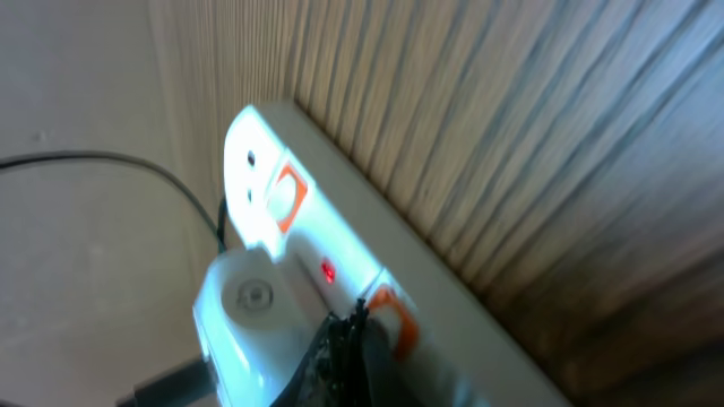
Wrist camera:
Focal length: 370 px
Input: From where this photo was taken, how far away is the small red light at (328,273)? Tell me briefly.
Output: Somewhere near 4.3 in.
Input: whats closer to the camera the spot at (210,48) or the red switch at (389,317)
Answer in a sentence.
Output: The red switch at (389,317) is closer.
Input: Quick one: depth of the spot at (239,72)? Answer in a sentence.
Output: That's 7.6 in.
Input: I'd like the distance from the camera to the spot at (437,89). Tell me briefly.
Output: 3.6 in, roughly.
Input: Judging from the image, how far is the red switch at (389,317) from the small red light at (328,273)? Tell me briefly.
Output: 1.0 in or so.
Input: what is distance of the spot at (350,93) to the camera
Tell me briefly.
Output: About 4.7 in from the camera.
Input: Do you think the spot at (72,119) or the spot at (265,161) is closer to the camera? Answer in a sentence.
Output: That would be the spot at (265,161).
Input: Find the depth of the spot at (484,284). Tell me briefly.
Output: 3.8 in from the camera.
